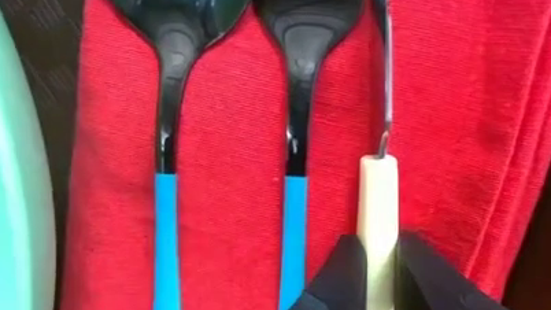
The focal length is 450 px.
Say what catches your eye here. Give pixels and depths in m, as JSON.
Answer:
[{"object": "spoon", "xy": [166, 91], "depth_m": 0.104}, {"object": "fork", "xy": [295, 78], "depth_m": 0.097}, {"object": "red napkin", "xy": [487, 78], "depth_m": 0.089}, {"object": "knife", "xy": [388, 65], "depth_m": 0.092}]

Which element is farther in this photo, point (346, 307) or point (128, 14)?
point (128, 14)

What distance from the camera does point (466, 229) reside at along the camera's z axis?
0.093 m

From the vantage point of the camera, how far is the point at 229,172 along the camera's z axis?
0.105 meters

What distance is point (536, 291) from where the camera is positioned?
0.314ft

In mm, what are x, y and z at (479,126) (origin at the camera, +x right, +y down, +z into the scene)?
(44, -6, 91)

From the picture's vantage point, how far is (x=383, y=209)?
9.5 centimetres

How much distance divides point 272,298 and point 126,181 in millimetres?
45

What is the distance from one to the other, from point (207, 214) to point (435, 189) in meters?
0.054

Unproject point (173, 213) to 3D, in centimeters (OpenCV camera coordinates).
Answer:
(-2.4, 1.4, 10.9)

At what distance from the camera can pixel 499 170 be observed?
0.293 ft

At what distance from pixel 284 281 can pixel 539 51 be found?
76mm

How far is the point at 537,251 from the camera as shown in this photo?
3.74 inches

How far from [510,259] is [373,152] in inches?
1.62

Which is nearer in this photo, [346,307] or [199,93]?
[346,307]

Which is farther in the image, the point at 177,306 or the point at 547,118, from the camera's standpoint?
the point at 177,306

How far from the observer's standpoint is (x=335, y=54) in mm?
96

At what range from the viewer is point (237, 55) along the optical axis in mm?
101
